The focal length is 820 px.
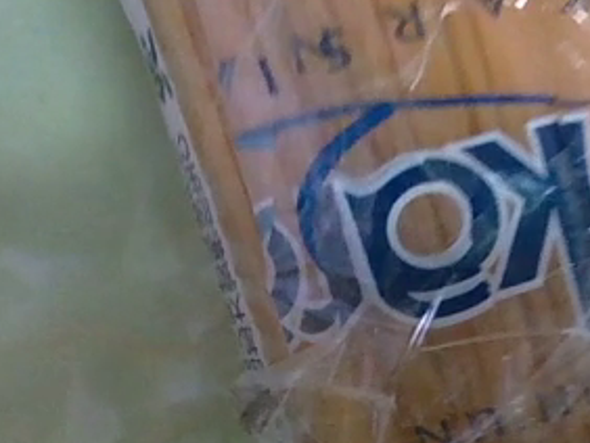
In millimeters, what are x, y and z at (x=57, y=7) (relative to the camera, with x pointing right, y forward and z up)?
(-29, 113, 27)

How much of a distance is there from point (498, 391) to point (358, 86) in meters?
0.03

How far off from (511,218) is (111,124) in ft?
0.19

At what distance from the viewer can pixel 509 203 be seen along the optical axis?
0.08 m

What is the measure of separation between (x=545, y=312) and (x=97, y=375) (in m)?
0.06

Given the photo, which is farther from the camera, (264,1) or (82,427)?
(82,427)

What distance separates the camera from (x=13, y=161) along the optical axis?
0.11 metres

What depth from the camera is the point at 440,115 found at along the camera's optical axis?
3.10 inches

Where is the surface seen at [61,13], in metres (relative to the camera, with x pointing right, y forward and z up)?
(-0.029, 0.113, 0.026)

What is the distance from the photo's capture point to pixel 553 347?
79 mm

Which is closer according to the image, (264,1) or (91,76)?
(264,1)

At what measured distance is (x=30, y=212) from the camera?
0.11 meters

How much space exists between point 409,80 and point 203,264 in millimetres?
46

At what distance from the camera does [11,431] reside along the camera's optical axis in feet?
0.36

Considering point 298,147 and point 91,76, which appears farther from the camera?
point 91,76

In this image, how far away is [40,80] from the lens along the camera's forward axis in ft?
0.37

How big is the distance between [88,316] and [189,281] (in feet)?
0.04

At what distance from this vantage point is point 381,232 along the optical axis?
0.08 m

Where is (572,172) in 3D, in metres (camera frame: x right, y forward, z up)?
(0.028, 0.080, 0.005)

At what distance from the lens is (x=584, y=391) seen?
80 millimetres
